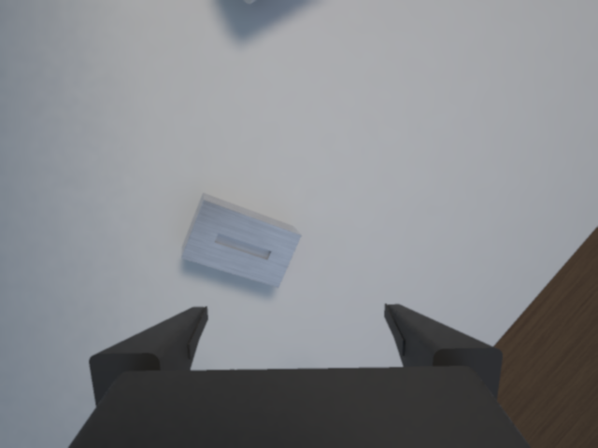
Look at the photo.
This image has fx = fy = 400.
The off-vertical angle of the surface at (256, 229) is 90 degrees.
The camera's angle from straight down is 21 degrees.
